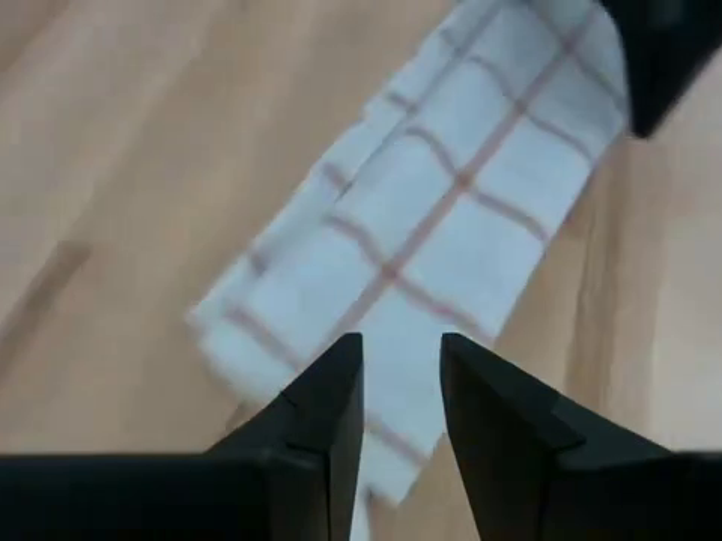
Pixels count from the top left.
(1) Give me the range from the camera to the spot at <557, 242>. Report lengths in inches. A rough figure will do. Answer in a sentence.
Solution: The camera depth at the spot at <557, 242> is 10 in.
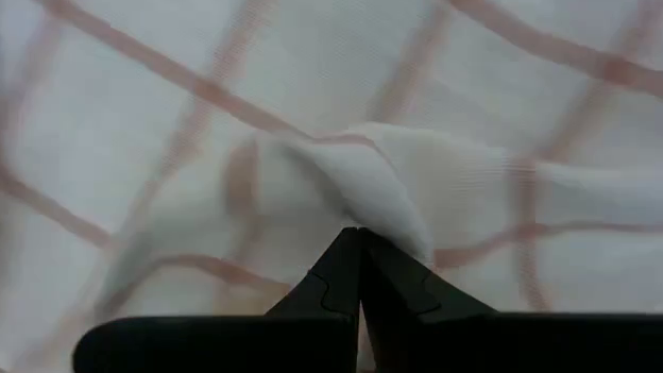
(2) Give me the range from the camera to the spot at <452, 196>. Report lengths in inches. A rough figure will do. Answer in a sentence.
Solution: The camera depth at the spot at <452, 196> is 5 in.
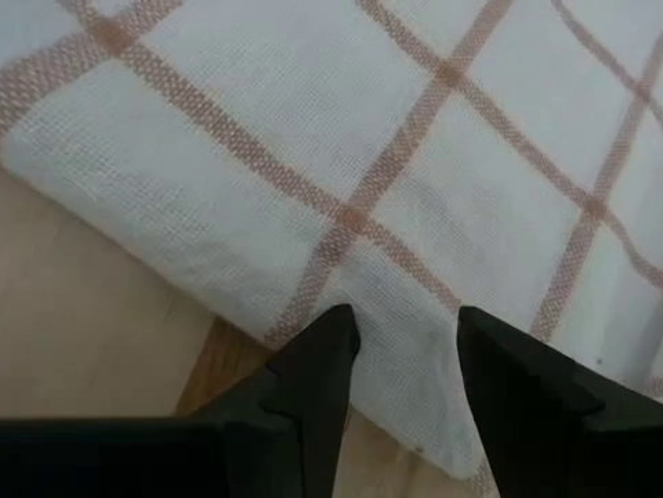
(3) Give me the range from the camera to the spot at <220, 287>. Report lengths in inches. A rough figure will do. Answer in a sentence.
Solution: The camera depth at the spot at <220, 287> is 4 in.
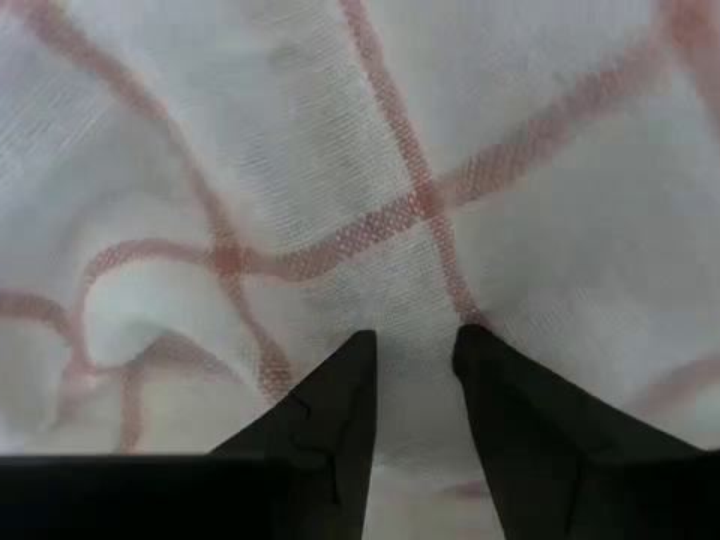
(4) Give me the range from the camera to the spot at <155, 33>. Report lengths in inches. A rough figure will do. Answer in a sentence.
Solution: The camera depth at the spot at <155, 33> is 4 in.
